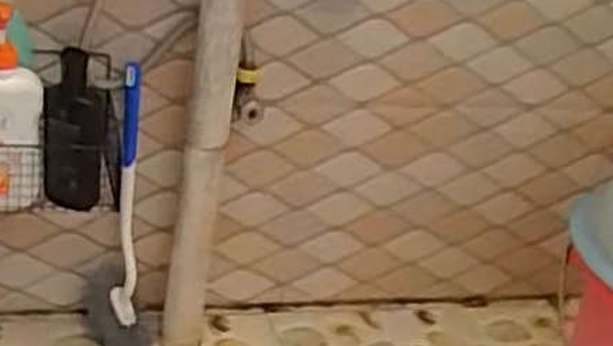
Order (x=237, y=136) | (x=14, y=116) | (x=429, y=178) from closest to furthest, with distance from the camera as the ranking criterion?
(x=14, y=116)
(x=237, y=136)
(x=429, y=178)

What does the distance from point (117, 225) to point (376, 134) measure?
34.8 centimetres

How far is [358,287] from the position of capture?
1.405 meters

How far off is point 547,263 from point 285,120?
0.457 metres

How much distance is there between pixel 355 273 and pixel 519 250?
0.238 meters

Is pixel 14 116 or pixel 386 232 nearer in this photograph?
pixel 14 116

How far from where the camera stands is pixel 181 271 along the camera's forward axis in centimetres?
121.4

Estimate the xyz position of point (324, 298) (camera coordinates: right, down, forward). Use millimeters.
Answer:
(23, 172, 1397)

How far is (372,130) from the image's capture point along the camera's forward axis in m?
1.283

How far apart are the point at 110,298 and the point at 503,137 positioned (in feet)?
1.826

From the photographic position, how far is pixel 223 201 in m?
1.259

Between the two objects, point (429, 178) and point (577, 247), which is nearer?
point (577, 247)

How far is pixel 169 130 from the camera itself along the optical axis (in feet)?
3.930

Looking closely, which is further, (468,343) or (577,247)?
(468,343)

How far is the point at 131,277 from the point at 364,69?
390 mm

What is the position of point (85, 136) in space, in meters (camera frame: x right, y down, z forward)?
(-0.229, -0.037, 1.013)

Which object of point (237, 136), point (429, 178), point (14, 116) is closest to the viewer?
point (14, 116)

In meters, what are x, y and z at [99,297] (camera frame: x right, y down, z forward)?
(-0.268, 0.161, 1.276)

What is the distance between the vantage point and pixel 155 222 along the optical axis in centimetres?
127.0

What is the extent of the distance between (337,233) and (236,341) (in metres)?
0.196

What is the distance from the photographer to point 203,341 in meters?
1.294

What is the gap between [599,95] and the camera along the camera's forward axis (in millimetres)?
1346

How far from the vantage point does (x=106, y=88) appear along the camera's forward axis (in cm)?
113.2
